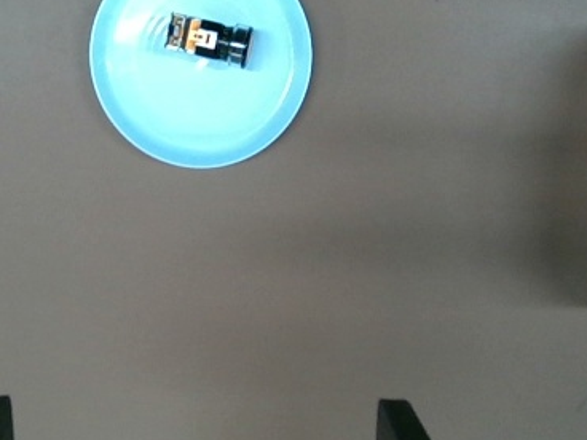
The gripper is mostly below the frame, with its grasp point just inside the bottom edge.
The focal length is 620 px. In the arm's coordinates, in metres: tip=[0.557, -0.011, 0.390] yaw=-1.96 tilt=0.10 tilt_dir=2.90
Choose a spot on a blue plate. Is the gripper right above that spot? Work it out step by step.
Blue plate: at (193, 112)
Spot straight below the gripper: (215, 188)
Gap right in the picture ≈ -0.016 m
Gap up in the picture ≈ 0.068 m
Picture right, in the arm's axes = (cos(yaw), sin(yaw)) = (cos(-1.96), sin(-1.96)) = (-0.379, -0.925)
Picture up, in the arm's axes = (-sin(yaw), cos(yaw)) = (0.925, -0.379)
Move = gap right × picture right + gap up × picture up = -0.016 × (-0.379, -0.925) + 0.068 × (0.925, -0.379) = (0.069, -0.011) m
New position = tip + move = (0.557, -0.011) + (0.069, -0.011) = (0.626, -0.022) m
Distance to move = √(0.069² + (-0.011)²) = 0.070 m
Lined up (within 0.02 m)? 0.070 ≥ 0.02, so no
